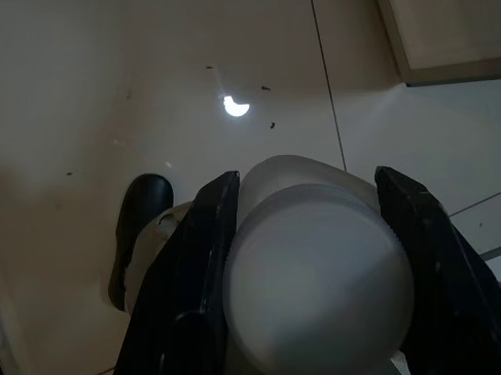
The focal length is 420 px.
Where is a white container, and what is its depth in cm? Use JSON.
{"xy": [316, 286], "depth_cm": 7.4}
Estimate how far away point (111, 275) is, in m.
0.608
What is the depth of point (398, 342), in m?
0.073
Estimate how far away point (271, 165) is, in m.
0.114
